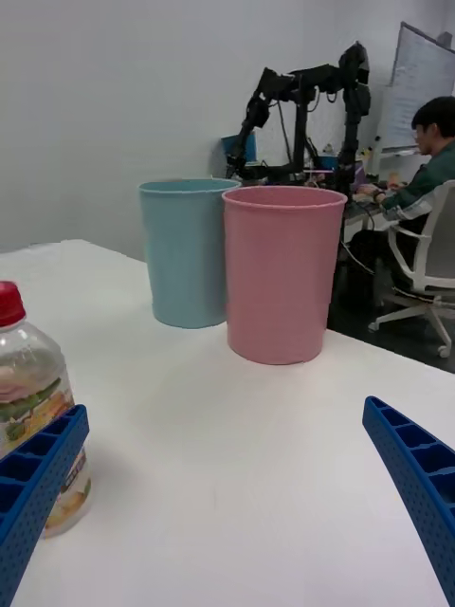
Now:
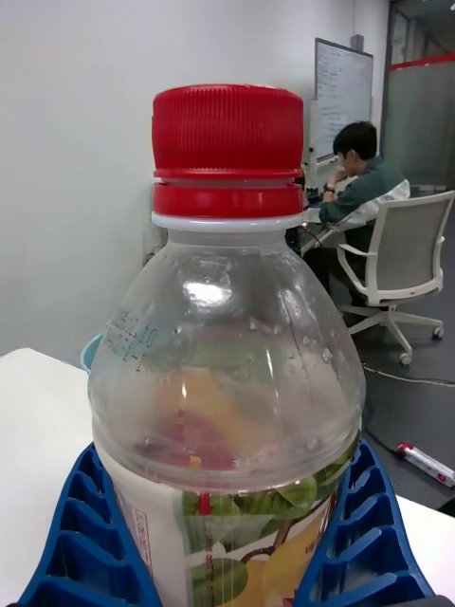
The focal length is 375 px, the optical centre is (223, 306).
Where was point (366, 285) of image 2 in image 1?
[413, 269]
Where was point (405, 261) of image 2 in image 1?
out of view
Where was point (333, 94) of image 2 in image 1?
[410, 85]
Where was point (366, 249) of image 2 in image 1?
[420, 231]
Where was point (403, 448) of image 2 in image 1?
hidden
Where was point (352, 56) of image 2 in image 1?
[436, 49]
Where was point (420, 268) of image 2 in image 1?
out of view
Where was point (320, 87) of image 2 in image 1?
[398, 75]
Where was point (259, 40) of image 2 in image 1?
[342, 18]
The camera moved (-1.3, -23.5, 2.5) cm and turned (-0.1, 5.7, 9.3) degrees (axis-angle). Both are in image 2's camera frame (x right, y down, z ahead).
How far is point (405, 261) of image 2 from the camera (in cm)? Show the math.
Match in image 1: out of view, so can't triangulate
Estimated depth ≈ 203.0 cm
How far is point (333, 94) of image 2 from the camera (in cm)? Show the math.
Match in image 1: (410, 85)
Lens distortion: small
Corrected for the turn = (410, 85) rotated by (0.1, -5.7, -9.3) degrees = (330, 69)
Disparity in y = 69 - 94 = -25 px
Pixels from centre = 69 - 306 = -237 px
Depth = (focal length * move down - pixels from centre * move ahead) / disparity = (375 * (-23.5) - (-237) * 2.5) / (-25) = (-8812.5 - (-592.5)) / (-25) = -8220 / (-25) = 328.8 cm
